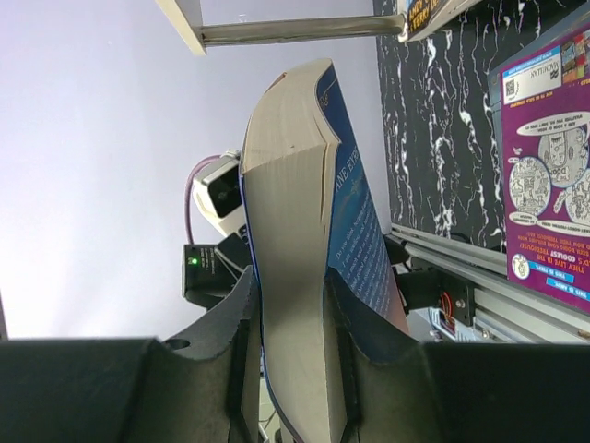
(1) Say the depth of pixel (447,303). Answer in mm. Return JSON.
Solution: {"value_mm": 576}
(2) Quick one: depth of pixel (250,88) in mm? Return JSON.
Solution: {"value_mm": 831}
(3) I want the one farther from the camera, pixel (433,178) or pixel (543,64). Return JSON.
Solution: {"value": "pixel (433,178)"}
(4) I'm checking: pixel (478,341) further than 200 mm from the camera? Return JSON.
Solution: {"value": true}
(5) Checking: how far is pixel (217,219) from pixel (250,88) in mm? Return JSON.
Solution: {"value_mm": 597}
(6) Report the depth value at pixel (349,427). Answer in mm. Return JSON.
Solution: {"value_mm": 71}
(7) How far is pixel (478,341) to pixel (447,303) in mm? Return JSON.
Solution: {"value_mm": 81}
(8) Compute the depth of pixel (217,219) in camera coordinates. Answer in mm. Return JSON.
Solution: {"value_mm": 322}
